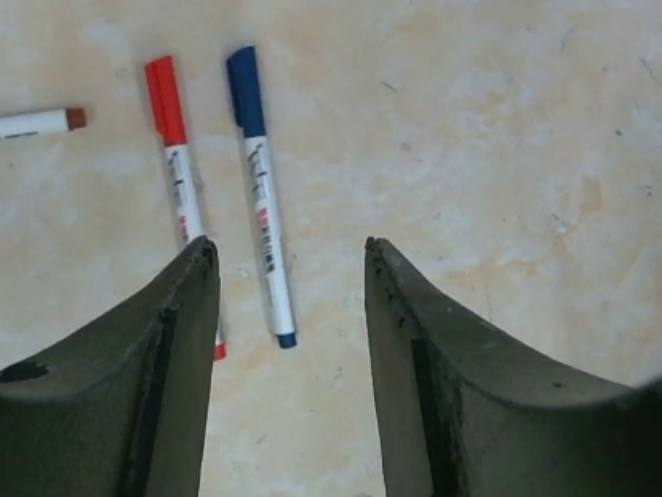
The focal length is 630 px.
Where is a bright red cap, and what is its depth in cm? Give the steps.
Location: (170, 122)
Edge pixels: (157, 59), (173, 144)
Apparent size = √((173 - 157)² + (144 - 59)²) = 86 px
Physical size ≈ 3.8 cm
Distance = focal length · physical size / apparent size = 630 · 3.8 / 86 = 27.8 cm
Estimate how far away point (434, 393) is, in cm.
7.4
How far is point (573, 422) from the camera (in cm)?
4.4
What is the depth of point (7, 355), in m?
0.276
